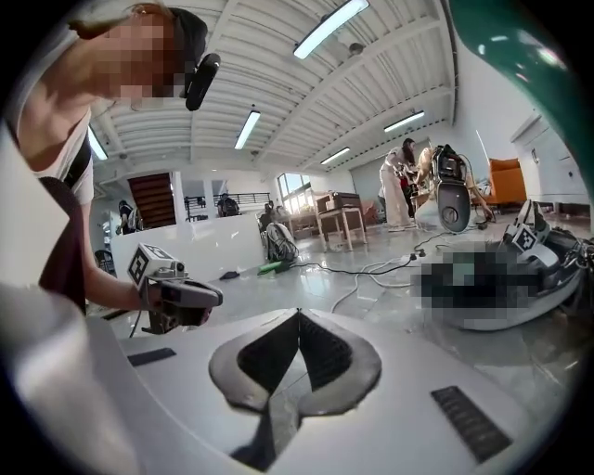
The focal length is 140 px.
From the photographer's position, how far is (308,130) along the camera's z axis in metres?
3.32

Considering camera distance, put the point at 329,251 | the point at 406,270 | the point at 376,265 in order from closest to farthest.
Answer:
the point at 406,270
the point at 376,265
the point at 329,251

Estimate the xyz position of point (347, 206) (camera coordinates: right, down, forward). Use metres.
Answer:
(0.453, -0.311, 1.285)

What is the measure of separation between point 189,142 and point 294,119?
2.51 metres

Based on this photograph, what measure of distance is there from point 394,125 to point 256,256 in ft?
14.97

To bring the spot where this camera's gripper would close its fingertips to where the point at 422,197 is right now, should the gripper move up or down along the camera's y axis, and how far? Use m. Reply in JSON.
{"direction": "up", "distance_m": 0.683}

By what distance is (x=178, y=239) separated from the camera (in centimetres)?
100.7

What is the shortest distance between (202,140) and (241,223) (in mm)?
3032

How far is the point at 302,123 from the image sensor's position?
118.43 inches

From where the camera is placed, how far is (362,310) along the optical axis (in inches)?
15.28

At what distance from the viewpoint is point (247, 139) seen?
3148 mm

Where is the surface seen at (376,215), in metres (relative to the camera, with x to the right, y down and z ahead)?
(2.833, -0.868, 4.824)

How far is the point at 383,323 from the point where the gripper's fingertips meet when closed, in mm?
342

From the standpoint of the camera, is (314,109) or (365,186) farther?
(365,186)

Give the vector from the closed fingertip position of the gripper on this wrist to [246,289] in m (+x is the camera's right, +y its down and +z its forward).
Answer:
(-0.316, 0.255, 0.687)

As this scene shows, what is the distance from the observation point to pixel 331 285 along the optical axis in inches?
24.82

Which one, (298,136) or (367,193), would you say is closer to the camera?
(298,136)

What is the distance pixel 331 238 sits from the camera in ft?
8.89

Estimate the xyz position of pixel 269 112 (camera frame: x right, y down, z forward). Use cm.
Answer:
(-66.0, -275.1, 242.0)

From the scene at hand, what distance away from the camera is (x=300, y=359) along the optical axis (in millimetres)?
258

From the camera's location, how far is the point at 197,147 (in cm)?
297.6

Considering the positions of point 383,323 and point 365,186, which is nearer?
point 383,323

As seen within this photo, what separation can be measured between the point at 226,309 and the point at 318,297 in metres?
0.42

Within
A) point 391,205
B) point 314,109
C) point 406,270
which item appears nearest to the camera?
point 406,270

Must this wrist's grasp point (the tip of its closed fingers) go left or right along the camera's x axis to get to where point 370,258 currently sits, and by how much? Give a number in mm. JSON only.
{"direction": "right", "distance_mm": 487}

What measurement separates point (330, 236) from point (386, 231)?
1052mm

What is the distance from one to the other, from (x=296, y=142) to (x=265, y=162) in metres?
1.29
